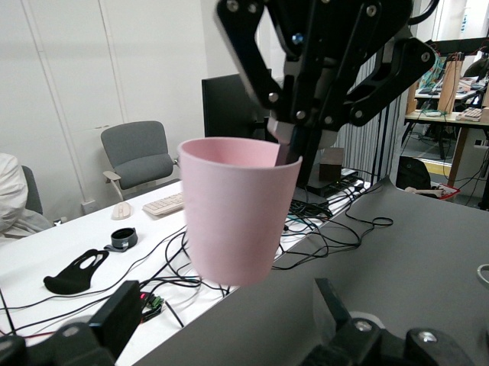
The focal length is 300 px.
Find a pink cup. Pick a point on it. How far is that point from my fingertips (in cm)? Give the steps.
Where the fingertips would meet: at (228, 297), depth ≈ 16.4 cm
Pink cup: at (237, 192), depth ≈ 17.6 cm
Forward = object depth - fingertip depth = 17.6 - 16.4 = 1.2 cm
Right of the fingertips ≈ 0.5 cm
Down from the fingertips ≈ -5.8 cm
Straight-line distance = √(forward² + right² + down²) = √(1.2² + 0.5² + (-5.8)²) = 5.9 cm
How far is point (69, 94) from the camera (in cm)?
188.3
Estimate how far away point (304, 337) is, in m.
0.563
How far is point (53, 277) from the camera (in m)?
0.759
